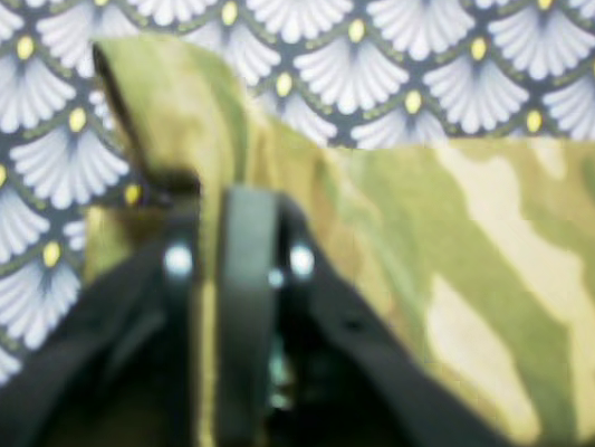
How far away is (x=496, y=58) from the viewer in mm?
197

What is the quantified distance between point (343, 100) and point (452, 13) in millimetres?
45

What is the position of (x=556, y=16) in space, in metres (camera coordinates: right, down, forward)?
(0.078, -0.063, 0.203)

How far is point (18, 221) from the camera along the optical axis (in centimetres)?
16.4

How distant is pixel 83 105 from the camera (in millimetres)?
174

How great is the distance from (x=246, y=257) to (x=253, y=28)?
105mm

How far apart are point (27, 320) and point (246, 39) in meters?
0.10

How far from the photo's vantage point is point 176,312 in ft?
0.30

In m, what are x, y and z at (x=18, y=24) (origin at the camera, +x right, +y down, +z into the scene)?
(-0.083, -0.059, 0.176)

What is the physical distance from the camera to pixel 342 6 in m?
0.19

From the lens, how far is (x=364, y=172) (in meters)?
0.16

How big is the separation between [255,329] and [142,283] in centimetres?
2.2

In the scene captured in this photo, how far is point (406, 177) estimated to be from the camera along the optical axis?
159 mm

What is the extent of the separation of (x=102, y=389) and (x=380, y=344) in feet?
0.12

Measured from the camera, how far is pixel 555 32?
0.20 metres

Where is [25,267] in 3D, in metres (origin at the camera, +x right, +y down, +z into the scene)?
(-0.076, 0.012, 0.161)

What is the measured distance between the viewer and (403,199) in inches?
6.14
